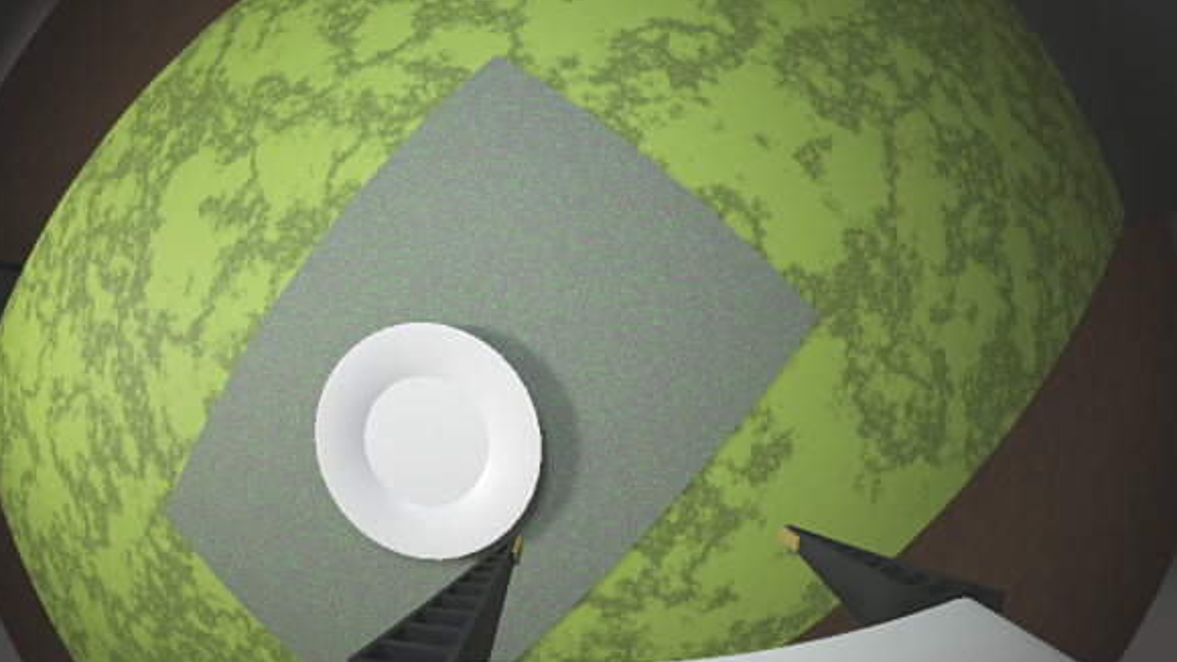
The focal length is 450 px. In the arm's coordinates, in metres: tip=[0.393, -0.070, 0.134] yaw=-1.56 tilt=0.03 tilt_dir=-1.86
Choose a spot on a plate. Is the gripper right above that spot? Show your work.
Plate: pixel (429, 441)
Going straight down, the gripper lands at: (616, 462)
Offset right in the picture ≈ -0.130 m
Offset up in the picture ≈ 0.015 m
Picture right, in the arm's axes = (cos(yaw), sin(yaw)) = (cos(-1.56), sin(-1.56)) = (0.011, -1.000)
Picture up, in the arm's axes = (-sin(yaw), cos(yaw)) = (1.000, 0.011)
Move = offset right * picture right + offset up * picture up = -0.130 * (0.011, -1.000) + 0.015 * (1.000, 0.011) = (0.014, 0.130) m
Target = tip + move = (0.393, -0.070) + (0.014, 0.130) = (0.407, 0.060) m
Length of the move = sqrt(0.014^2 + 0.130^2) = 0.131 m
Lined up (within 0.02 m)? 0.131 >= 0.02, so no
